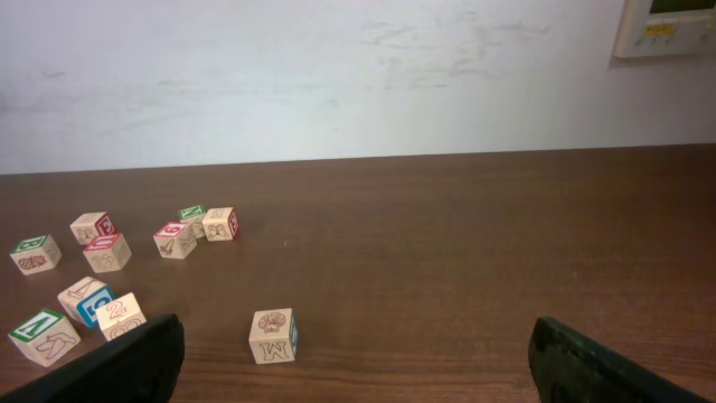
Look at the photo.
What lateral offset do the fingertips have to make up to be aligned with the block seen at (46, 337)? (in cm) Roughly is fine. Number only. Count right as positive.
=> -25
I want to point straight at the block seen at (46, 337). In my camera view, up or down?
=> down
Give the along-axis distance from the fingertip plane to the block seen at (46, 337). (in cm) Roughly is fine. Number only.
=> 15
